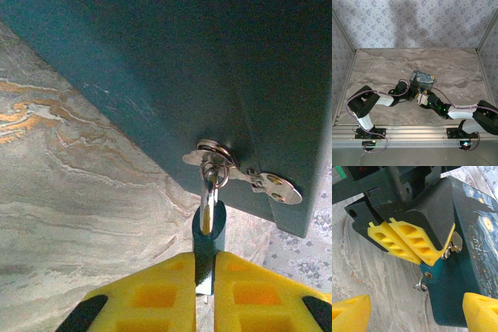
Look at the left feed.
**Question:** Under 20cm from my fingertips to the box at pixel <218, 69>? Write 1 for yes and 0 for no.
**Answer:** 1

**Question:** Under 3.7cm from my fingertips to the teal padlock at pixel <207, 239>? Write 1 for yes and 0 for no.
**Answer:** 1

